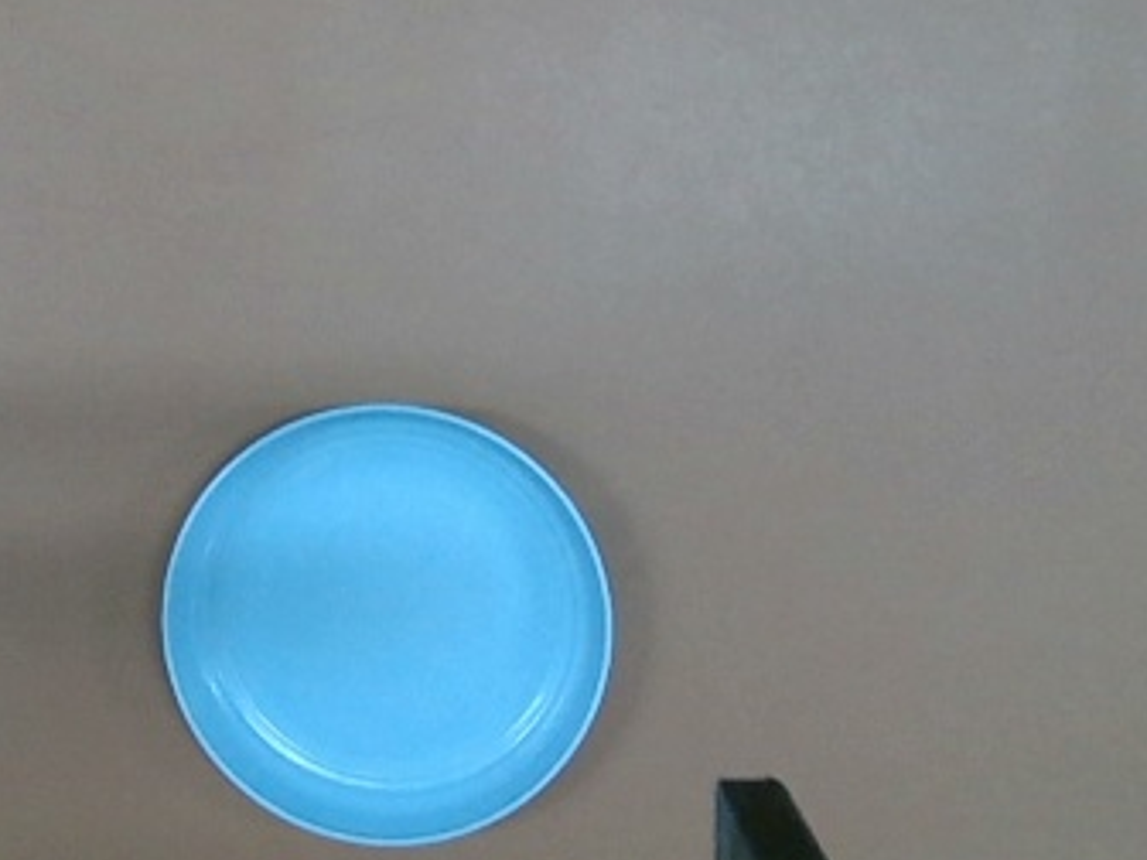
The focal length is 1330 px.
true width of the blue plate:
7.7 in
